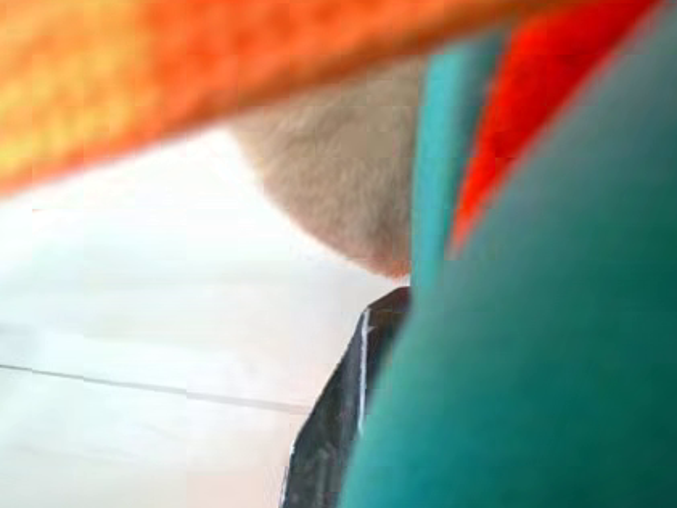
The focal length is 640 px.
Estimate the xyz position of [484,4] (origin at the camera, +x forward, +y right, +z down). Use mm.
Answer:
(52, 12, -21)

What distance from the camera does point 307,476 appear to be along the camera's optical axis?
0.071 metres

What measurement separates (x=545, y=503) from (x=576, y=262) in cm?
2.0

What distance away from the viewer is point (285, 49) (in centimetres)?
5.1

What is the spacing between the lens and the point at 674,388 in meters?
0.047

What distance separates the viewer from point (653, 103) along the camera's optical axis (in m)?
0.047

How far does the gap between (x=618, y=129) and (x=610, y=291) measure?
1.3 centimetres

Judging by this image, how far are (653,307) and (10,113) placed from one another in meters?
0.054

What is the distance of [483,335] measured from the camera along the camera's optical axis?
0.055 metres

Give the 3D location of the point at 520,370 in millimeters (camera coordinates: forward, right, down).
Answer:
(53, 15, 10)

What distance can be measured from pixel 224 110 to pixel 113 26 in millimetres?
11

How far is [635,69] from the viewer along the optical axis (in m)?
0.049

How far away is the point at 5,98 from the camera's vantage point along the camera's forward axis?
0.176 ft

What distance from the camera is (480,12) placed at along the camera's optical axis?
0.051m

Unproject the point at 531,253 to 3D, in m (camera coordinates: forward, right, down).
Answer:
(0.053, 0.016, 0.000)

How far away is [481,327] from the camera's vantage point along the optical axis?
0.056m

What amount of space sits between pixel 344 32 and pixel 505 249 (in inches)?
0.90
